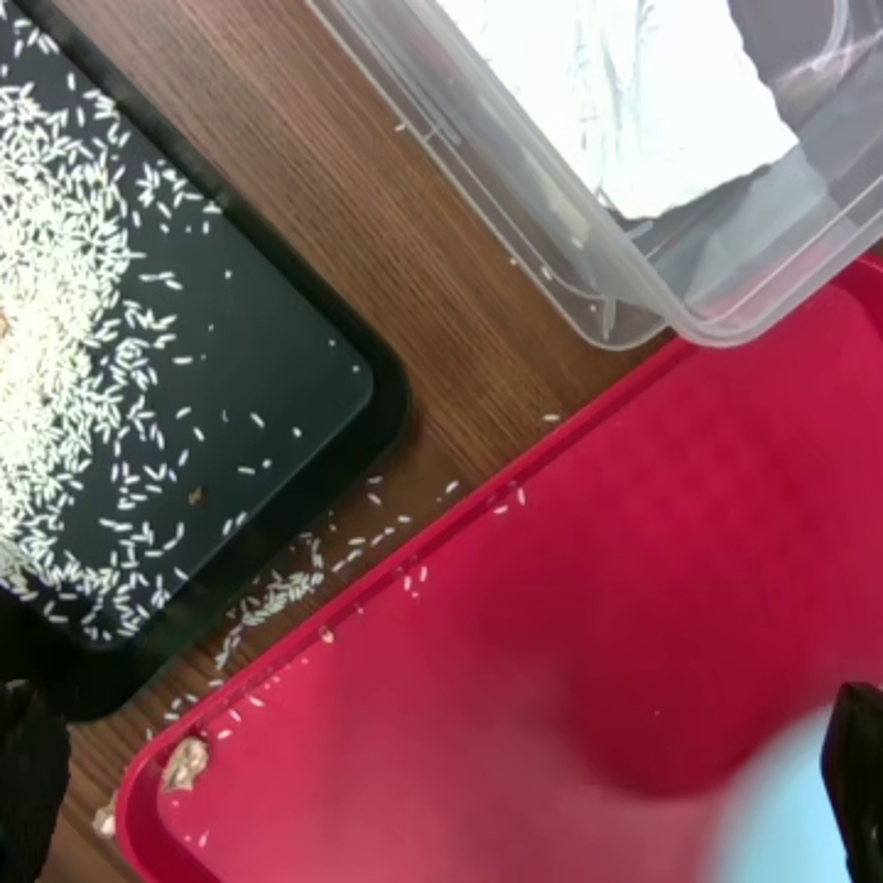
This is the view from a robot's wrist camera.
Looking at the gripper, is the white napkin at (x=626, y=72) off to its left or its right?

Right.

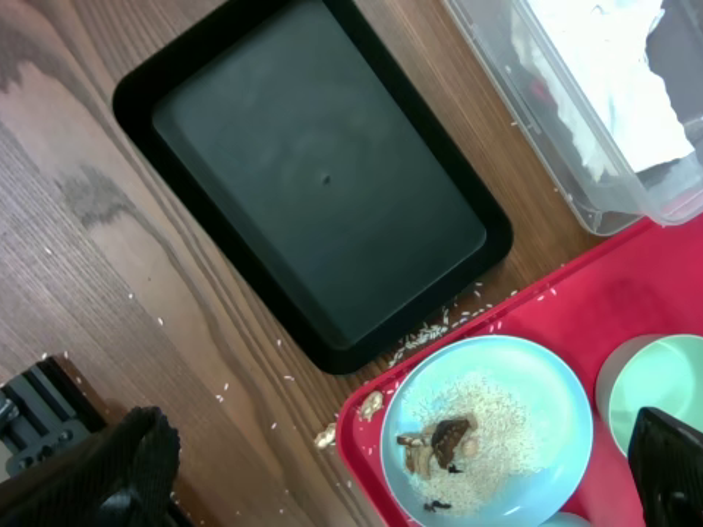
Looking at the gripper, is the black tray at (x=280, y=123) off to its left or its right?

Left.

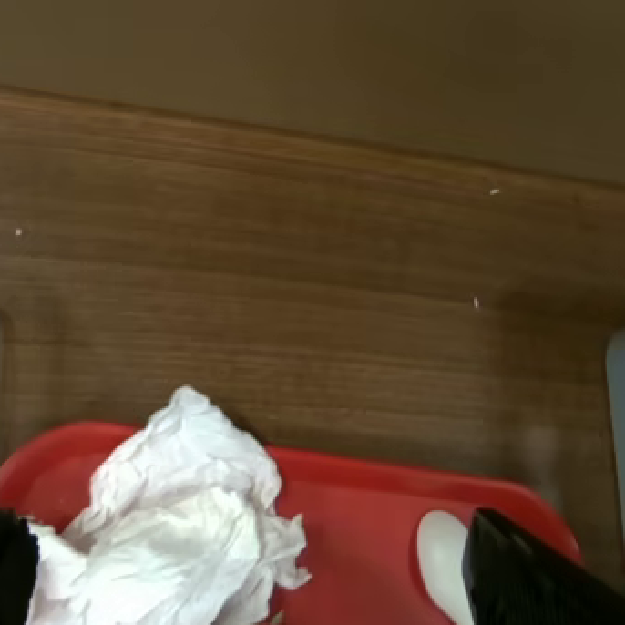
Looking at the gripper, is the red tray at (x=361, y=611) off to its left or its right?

Right.

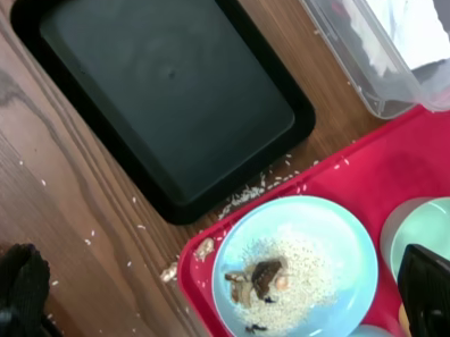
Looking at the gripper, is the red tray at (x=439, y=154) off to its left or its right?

Right.

